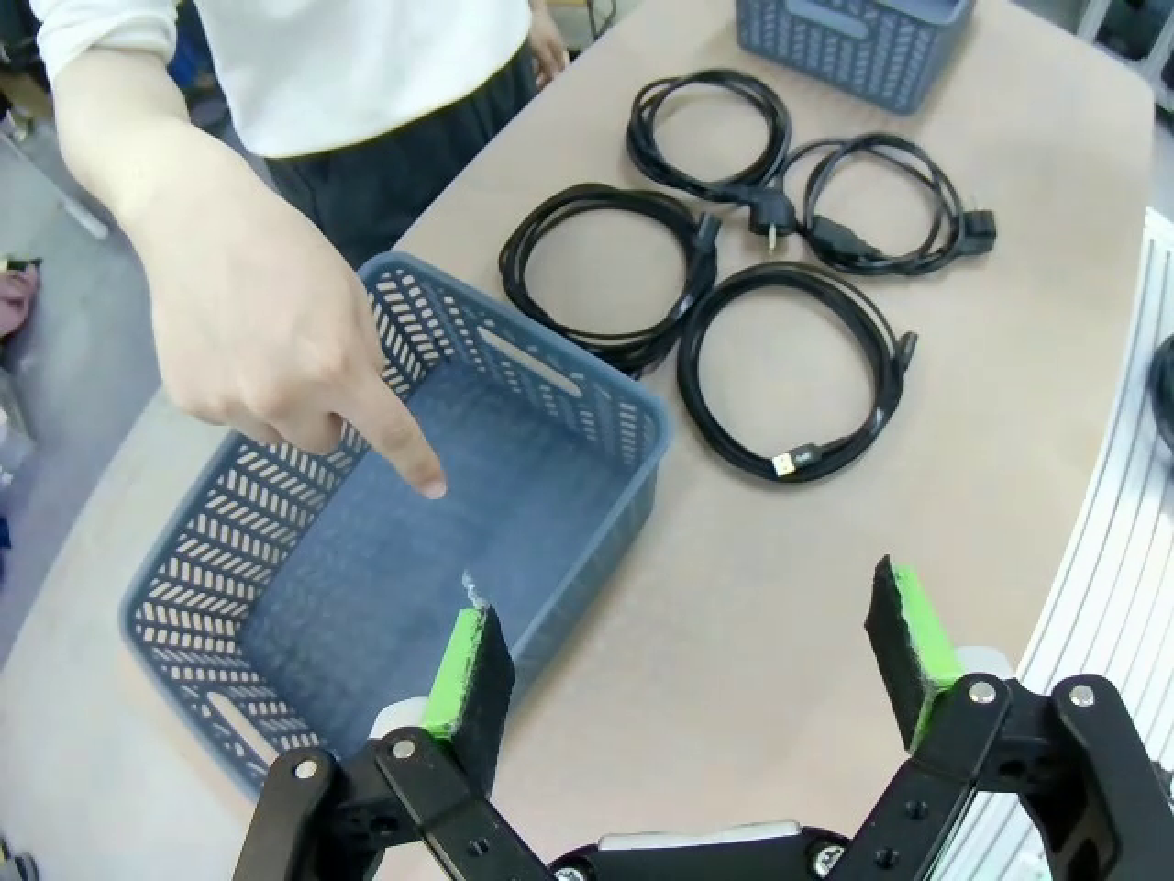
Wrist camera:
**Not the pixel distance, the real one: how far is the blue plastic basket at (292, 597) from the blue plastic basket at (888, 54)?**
677 millimeters

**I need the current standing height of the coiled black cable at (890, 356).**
20 millimeters

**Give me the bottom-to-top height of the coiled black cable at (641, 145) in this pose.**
31 millimeters

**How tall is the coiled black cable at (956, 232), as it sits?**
37 millimeters

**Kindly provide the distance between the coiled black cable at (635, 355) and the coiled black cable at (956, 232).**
289 millimeters

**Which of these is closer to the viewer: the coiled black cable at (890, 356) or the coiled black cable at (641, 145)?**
The coiled black cable at (890, 356)

